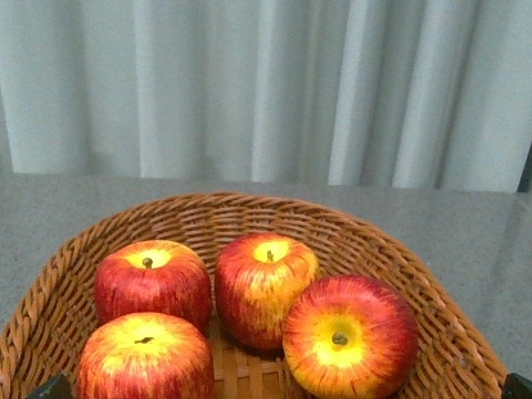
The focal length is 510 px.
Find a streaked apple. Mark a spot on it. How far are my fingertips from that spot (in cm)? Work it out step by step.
Where the fingertips would meet: at (277, 382), depth ~ 10.2 cm
Streaked apple: at (351, 330), depth ~ 26.0 cm
Forward = object depth - fingertip depth = 26.0 - 10.2 = 15.8 cm
Right of the fingertips ~ 5.1 cm
Down from the fingertips ~ 0.7 cm
Distance = sqrt(forward**2 + right**2 + down**2) = sqrt(15.8**2 + 5.1**2 + 0.7**2) = 16.6 cm
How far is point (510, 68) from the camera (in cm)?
59.2
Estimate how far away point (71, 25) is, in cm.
59.8
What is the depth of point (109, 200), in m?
0.590
